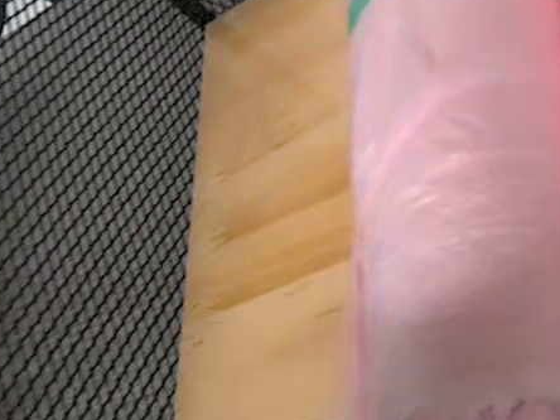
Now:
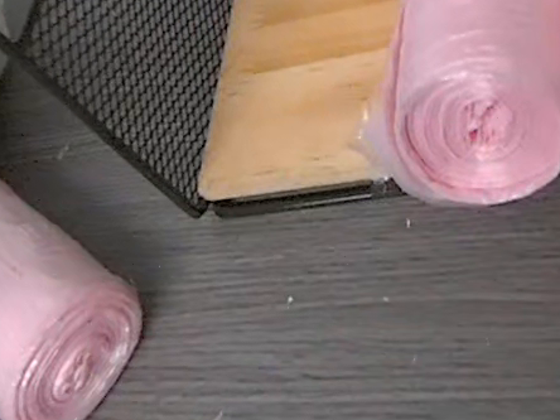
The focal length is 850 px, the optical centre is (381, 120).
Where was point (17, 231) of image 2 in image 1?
out of view
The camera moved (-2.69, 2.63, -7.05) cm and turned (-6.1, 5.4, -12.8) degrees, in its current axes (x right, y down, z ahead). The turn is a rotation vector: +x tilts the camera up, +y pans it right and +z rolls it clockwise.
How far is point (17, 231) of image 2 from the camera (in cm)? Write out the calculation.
Same point in image 1: out of view, so can't triangulate
Depth ≈ 27.9 cm
